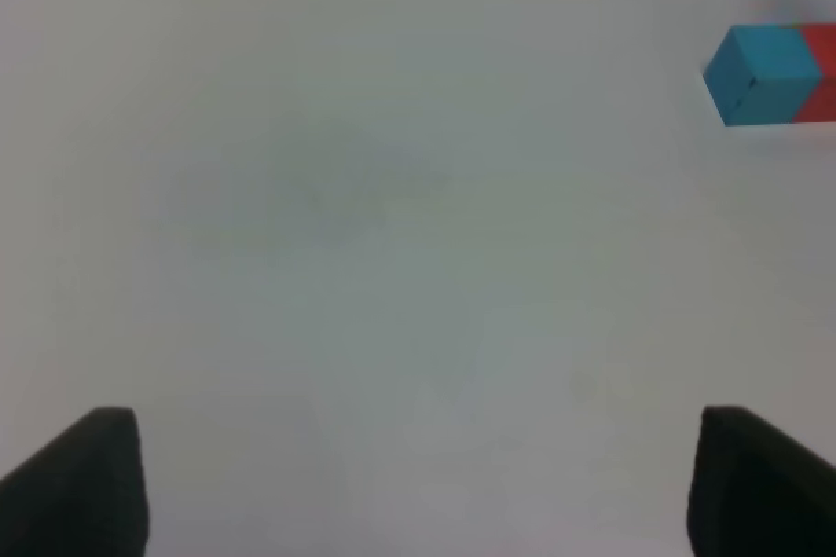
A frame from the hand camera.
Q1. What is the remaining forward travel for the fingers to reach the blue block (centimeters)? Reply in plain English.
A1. The gripper's remaining advance to be level with the blue block is 29.4 cm.

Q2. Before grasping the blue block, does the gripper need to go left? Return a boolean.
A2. false

